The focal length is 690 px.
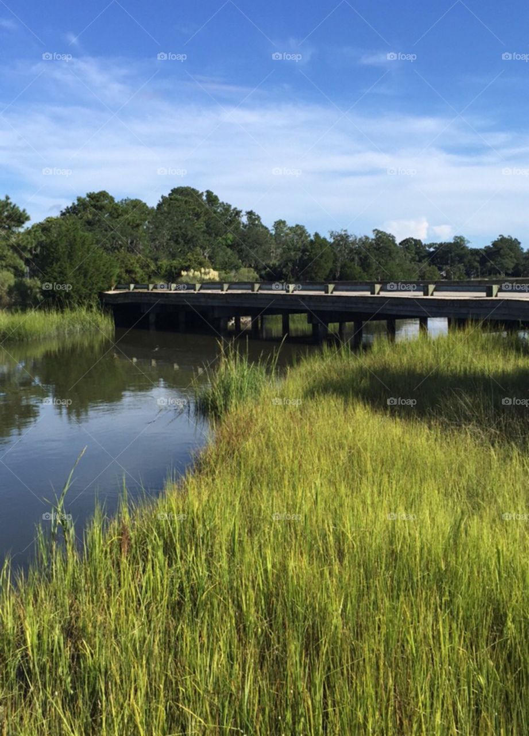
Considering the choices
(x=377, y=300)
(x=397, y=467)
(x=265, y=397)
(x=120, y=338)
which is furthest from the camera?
(x=120, y=338)

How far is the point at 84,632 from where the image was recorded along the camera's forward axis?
4.08 meters

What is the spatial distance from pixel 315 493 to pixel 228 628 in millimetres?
2393

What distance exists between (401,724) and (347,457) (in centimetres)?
452

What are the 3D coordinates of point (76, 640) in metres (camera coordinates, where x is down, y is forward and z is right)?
(1.61, 4.09, -1.11)

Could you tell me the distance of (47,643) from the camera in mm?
3971

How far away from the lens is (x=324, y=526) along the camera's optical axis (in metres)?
5.25

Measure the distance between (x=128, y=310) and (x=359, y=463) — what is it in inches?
1400

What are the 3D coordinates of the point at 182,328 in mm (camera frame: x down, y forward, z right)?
(-2084, 36688, -4320)

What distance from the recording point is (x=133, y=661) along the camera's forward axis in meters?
3.52

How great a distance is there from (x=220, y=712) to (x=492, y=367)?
1072 centimetres

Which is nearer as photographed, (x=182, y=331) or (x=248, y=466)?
(x=248, y=466)

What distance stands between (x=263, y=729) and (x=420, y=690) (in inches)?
29.3

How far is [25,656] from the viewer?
13.3 feet

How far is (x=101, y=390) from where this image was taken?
18109 mm

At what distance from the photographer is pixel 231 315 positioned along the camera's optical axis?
33.8 m

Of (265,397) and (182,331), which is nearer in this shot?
(265,397)

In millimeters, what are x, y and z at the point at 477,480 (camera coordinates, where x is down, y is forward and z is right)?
(1094, 6750, 2071)

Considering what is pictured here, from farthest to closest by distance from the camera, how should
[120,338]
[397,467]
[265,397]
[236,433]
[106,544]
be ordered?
[120,338]
[265,397]
[236,433]
[397,467]
[106,544]

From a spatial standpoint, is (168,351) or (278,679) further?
(168,351)

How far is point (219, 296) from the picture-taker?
3219 cm

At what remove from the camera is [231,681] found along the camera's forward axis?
3.43 metres

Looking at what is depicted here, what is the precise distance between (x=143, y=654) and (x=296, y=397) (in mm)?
8971
